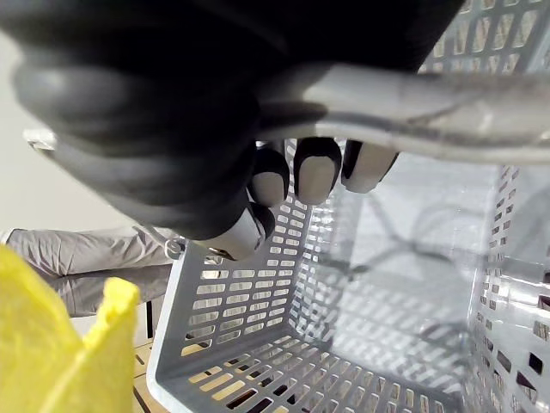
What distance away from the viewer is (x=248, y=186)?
110mm

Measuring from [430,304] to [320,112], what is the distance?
288 mm

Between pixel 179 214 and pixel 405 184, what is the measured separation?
11.36 inches

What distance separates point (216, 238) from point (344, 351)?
0.949 ft

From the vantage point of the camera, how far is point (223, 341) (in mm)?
267

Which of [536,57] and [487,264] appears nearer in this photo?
[536,57]

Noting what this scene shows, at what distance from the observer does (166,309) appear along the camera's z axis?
8.99 inches

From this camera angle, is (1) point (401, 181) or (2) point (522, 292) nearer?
(2) point (522, 292)

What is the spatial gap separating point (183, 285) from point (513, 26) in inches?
12.07

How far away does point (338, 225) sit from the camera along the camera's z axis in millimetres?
334

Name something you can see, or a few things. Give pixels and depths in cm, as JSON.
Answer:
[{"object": "brightly lit basket", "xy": [257, 343], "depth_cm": 29.8}, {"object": "handle", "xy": [448, 107], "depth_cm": 5.1}]

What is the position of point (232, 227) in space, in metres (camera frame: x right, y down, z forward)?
(-0.012, 0.004, 0.088)

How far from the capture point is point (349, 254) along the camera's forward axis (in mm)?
323

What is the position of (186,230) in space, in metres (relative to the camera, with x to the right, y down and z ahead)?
(-0.025, 0.004, 0.079)

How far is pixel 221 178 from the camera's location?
0.06 m

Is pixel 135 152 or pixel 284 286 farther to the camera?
pixel 284 286

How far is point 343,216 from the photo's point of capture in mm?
331

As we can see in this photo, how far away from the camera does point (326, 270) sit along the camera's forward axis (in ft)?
1.10
